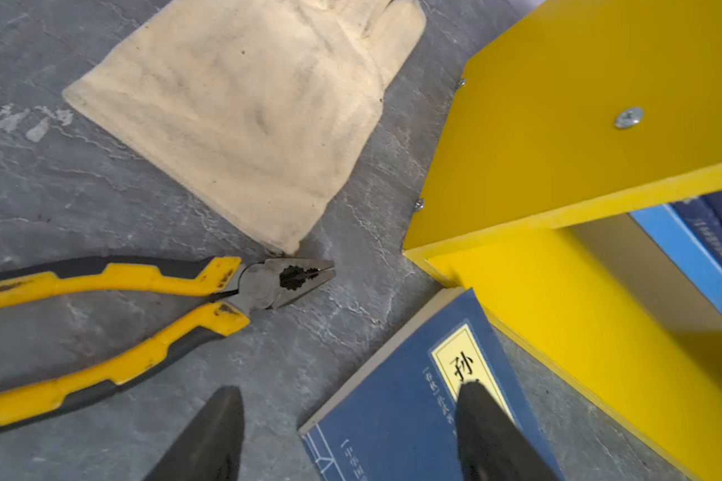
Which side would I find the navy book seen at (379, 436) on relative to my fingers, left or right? right
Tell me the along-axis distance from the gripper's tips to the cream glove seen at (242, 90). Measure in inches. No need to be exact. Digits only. 6
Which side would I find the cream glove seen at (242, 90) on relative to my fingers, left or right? left
